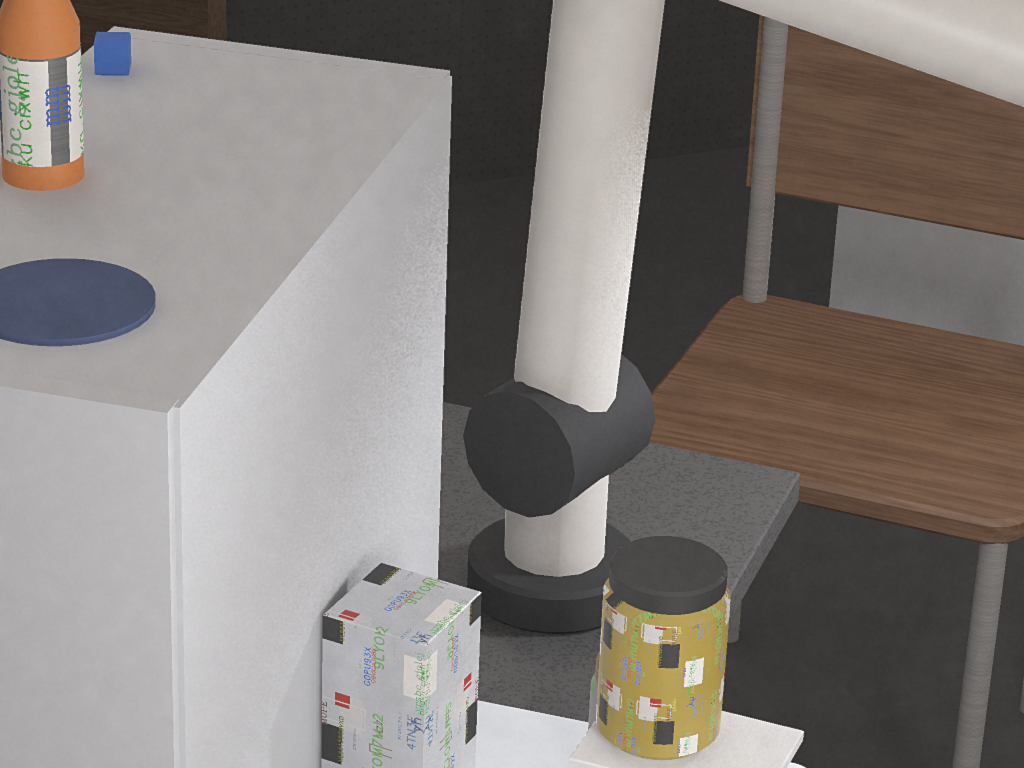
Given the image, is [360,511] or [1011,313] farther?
[1011,313]

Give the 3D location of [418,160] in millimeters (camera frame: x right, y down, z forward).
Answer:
(-58, -139, 1848)

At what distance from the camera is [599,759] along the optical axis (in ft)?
5.647

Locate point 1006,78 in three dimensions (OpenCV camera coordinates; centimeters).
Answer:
(32.1, -19.8, 192.6)

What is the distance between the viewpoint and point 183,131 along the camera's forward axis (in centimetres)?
179.8

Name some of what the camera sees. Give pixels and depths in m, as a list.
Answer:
- jar (663, 647): 1.681 m
- block (112, 53): 1.869 m

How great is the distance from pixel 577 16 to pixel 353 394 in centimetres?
33.3

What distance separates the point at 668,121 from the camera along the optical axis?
497.6 centimetres

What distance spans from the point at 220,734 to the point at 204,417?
20.6 cm

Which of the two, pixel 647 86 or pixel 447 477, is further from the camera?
pixel 447 477

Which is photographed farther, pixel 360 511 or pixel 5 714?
pixel 360 511

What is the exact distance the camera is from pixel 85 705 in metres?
1.563

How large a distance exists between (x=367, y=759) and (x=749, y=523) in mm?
580

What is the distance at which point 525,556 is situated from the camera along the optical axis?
2.158 m

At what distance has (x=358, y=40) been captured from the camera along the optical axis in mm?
4681

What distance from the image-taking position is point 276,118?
5.977ft

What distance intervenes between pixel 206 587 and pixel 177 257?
19.3 centimetres

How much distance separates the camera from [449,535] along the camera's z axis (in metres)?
2.274
